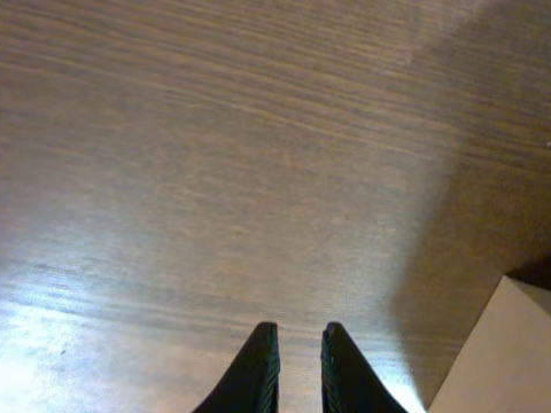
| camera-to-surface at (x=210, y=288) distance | 27.0 cm |
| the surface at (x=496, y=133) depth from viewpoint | 22.4 cm |
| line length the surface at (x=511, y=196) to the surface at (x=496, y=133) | 4.5 cm |
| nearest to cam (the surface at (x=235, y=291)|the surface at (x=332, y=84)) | The surface at (x=332, y=84) |
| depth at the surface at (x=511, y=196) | 23.5 cm |
